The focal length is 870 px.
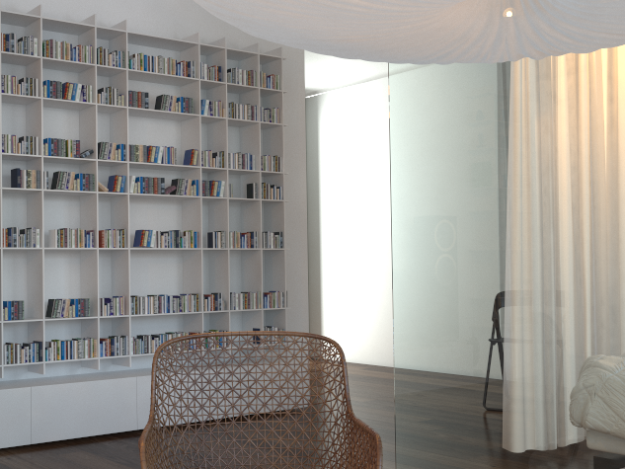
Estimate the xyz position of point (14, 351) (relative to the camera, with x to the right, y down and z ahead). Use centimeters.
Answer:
(-163, 64, 466)

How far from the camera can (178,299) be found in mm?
5331

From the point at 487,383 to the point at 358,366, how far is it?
16.6 ft

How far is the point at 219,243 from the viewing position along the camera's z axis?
18.2ft

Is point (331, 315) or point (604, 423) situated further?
point (331, 315)

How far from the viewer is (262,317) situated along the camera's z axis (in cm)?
574

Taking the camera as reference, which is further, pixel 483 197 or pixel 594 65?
pixel 483 197

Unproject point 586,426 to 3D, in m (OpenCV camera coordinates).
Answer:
(0.92, 0.65, 3.01)

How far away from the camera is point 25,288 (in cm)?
492

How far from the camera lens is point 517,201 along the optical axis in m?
3.24

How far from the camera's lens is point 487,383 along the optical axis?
333 centimetres

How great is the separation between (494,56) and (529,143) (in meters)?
1.11

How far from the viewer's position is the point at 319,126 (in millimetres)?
9135

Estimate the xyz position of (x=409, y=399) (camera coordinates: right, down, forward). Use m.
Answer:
(0.40, 0.68, 3.63)

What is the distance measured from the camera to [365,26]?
1857 millimetres

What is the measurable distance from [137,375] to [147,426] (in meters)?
2.35

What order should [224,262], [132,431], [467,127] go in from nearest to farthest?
1. [467,127]
2. [132,431]
3. [224,262]

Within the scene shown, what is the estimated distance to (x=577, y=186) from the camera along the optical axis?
10.0 ft

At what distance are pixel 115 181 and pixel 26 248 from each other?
688mm

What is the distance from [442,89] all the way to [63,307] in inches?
99.9

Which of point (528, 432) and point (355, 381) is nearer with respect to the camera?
point (528, 432)

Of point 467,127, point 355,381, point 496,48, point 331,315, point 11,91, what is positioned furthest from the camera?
point 331,315

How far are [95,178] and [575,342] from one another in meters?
3.00
